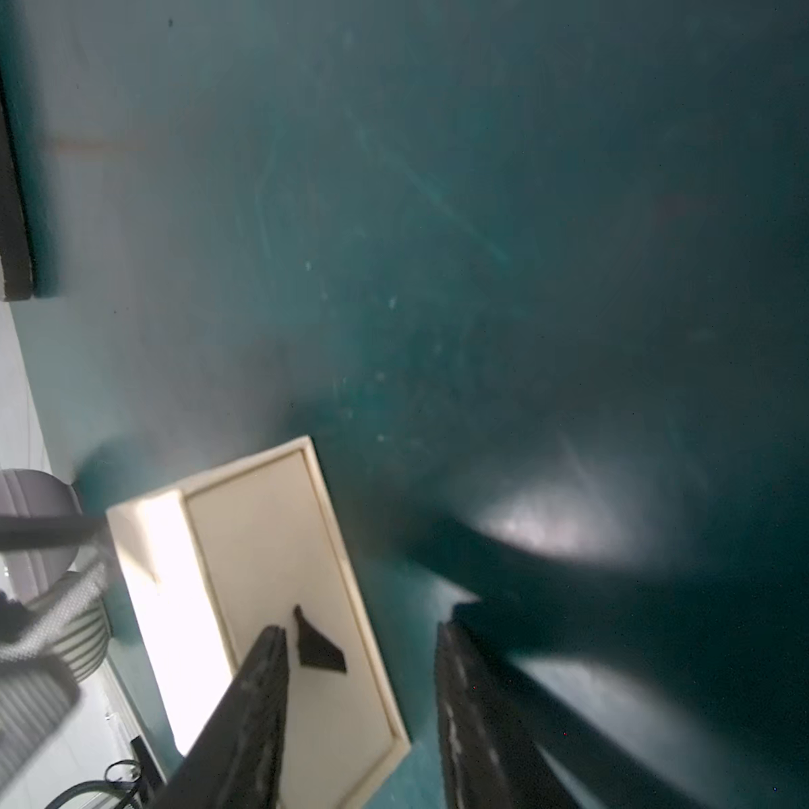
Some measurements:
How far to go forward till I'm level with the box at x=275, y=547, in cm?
1.7 centimeters.
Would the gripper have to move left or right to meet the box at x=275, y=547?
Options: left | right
left
